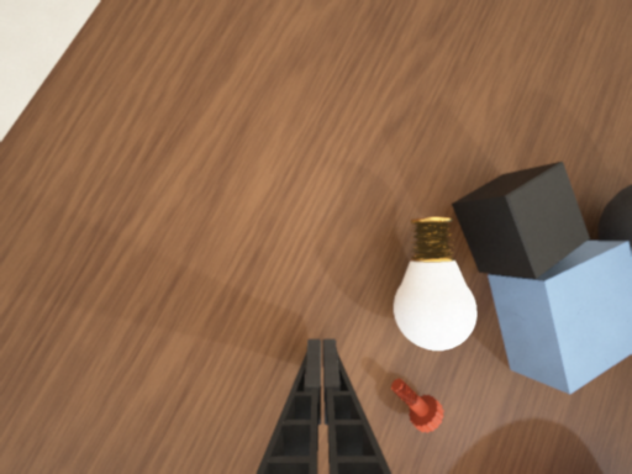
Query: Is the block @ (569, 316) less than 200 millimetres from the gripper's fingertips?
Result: yes
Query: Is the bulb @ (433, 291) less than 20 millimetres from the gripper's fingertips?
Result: no
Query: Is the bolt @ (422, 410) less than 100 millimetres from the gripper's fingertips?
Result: yes
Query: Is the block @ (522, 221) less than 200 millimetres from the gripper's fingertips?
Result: yes
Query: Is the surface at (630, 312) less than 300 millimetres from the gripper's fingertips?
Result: yes
